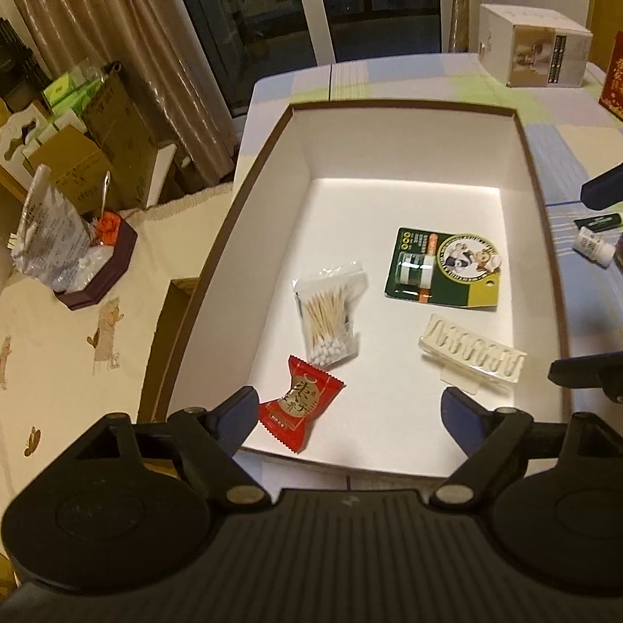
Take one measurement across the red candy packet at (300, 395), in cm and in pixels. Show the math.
Physical span ≈ 6.9 cm
Edges: (273, 436), (319, 369)
Span in pixels = √((319 − 273)² + (436 − 369)²) = 81 px
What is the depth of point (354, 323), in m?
0.335
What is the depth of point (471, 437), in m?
0.111
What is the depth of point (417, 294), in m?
0.340
